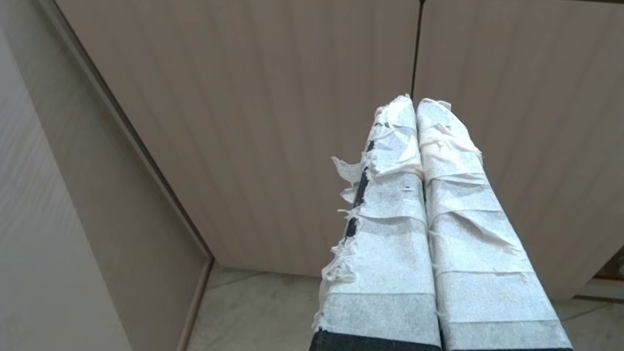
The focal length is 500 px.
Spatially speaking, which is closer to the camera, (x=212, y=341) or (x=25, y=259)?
(x=25, y=259)

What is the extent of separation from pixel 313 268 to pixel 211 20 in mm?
770

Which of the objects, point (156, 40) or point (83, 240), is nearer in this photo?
point (156, 40)

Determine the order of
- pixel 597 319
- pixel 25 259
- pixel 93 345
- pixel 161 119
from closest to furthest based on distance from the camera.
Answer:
pixel 25 259 < pixel 161 119 < pixel 93 345 < pixel 597 319

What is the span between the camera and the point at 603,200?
765mm

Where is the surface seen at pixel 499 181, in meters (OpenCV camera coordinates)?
(0.298, 0.010, 0.773)

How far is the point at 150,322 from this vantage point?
1.081 metres

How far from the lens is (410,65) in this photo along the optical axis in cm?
59.6

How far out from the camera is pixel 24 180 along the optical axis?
68.4cm

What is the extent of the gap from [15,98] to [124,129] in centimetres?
23.1

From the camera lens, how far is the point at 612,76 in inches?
21.42

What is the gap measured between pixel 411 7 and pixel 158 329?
89.4 cm

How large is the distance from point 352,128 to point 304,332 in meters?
0.691

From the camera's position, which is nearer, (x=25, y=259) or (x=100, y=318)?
(x=25, y=259)

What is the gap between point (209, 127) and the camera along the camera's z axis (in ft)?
2.581

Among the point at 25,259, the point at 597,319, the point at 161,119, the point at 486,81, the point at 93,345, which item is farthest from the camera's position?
the point at 597,319

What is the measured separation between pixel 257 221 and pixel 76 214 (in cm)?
34.8

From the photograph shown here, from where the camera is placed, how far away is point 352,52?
1.957ft

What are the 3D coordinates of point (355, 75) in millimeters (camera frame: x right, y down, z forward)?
(56, -126, 628)

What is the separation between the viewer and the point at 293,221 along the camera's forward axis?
102.3cm

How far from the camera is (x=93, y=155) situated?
0.816 meters

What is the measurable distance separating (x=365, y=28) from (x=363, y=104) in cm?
13.7

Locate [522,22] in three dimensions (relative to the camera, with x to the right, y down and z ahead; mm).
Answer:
(224, -163, 508)
